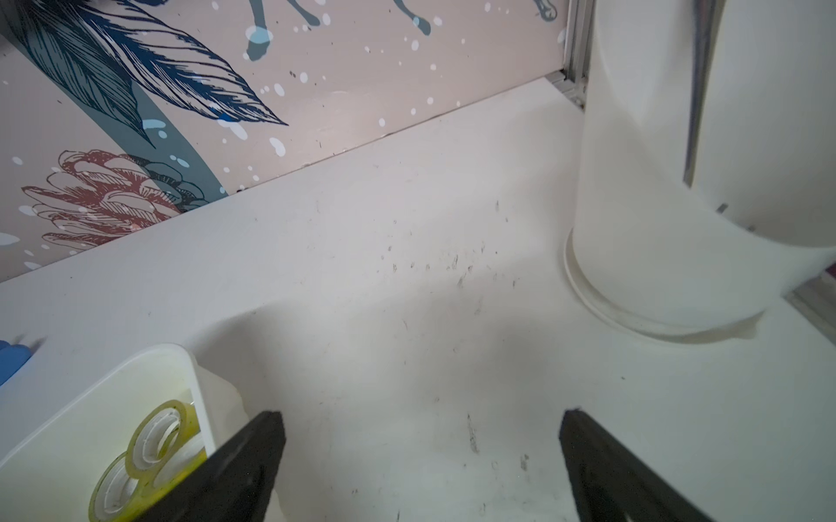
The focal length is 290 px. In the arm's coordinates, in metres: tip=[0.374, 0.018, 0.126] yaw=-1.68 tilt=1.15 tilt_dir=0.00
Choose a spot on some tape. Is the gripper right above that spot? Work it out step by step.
Tape: at (170, 426)
Where the gripper would land: (461, 466)
Gap right in the picture: about -0.213 m
Gap up in the picture: about 0.022 m
Picture right, in the arm's axes = (cos(yaw), sin(yaw)) = (cos(-1.68), sin(-1.68)) = (-0.109, -0.994)
Picture up, in the arm's axes = (-sin(yaw), cos(yaw)) = (0.994, -0.109)
Move = gap right * picture right + gap up * picture up = -0.213 * (-0.109, -0.994) + 0.022 * (0.994, -0.109) = (0.045, 0.209) m
New position = tip + move = (0.374, 0.018) + (0.045, 0.209) = (0.419, 0.227) m
Distance to move = sqrt(0.045^2 + 0.209^2) = 0.214 m
Lined up (within 0.02 m)? 0.214 >= 0.02, so no
